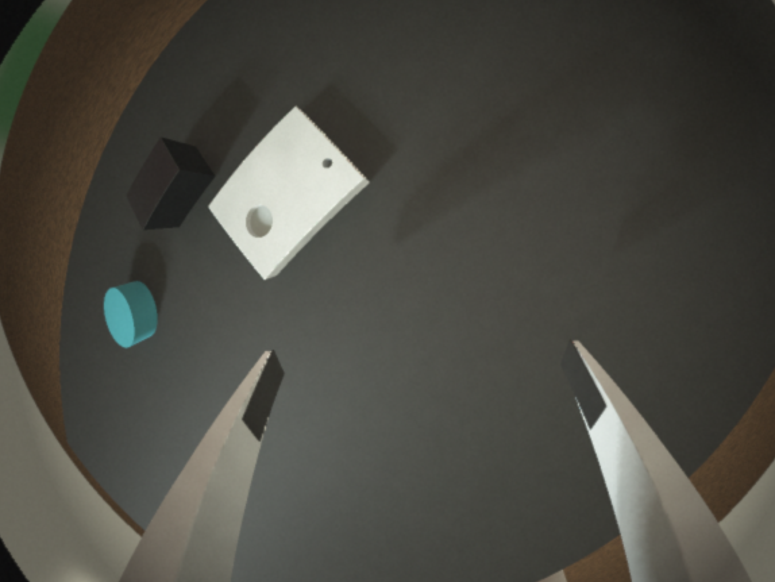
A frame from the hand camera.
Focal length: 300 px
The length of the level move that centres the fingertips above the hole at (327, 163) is 0.09 m.
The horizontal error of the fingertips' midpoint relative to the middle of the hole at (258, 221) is 0.09 m.
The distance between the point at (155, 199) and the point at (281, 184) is 0.07 m.
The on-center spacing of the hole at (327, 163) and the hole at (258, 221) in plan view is 0.04 m.
